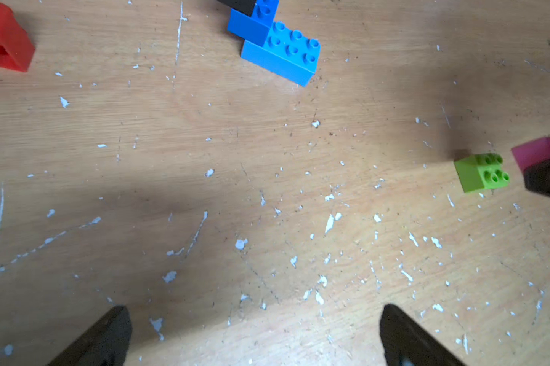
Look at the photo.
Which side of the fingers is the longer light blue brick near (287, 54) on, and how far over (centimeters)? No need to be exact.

3 centimetres right

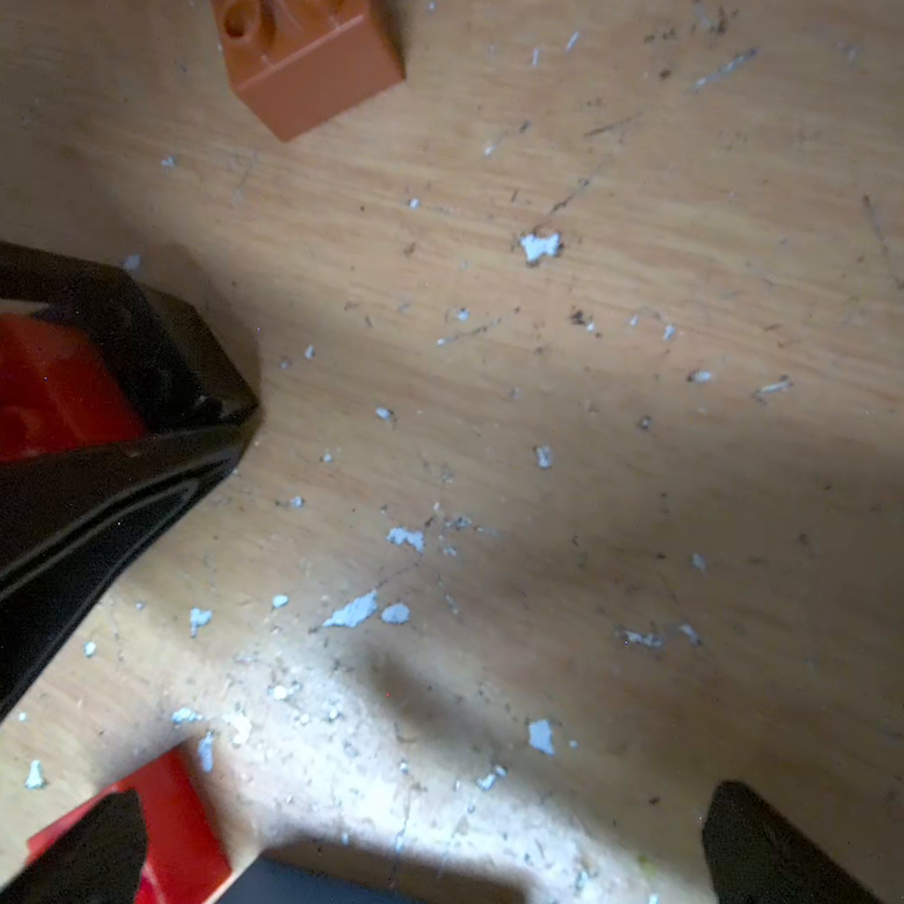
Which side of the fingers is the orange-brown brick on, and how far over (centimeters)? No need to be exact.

2 centimetres left

